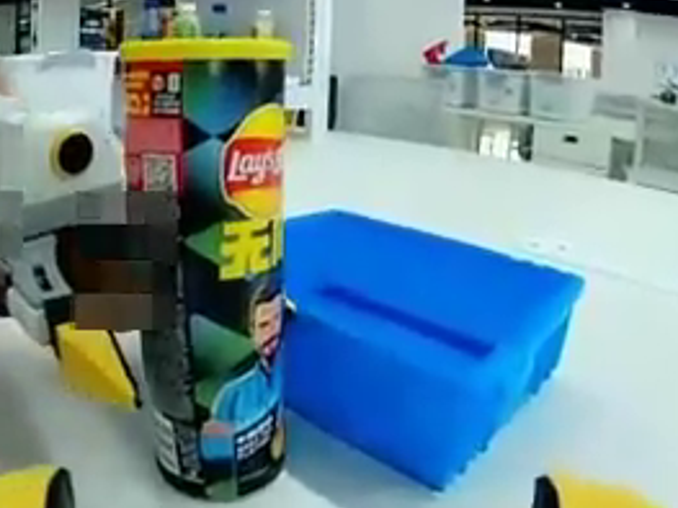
Between point [622, 210] and point [496, 284], what's closest to the camera?
Point [496, 284]
Camera-to-point [382, 50] range?
Roughly 2.783 m
What's the spatial distance between point [382, 50] and point [27, 284]?
Roughly 2.810 m
At what distance from the camera does point [83, 483] appear?
Roughly 0.239 m
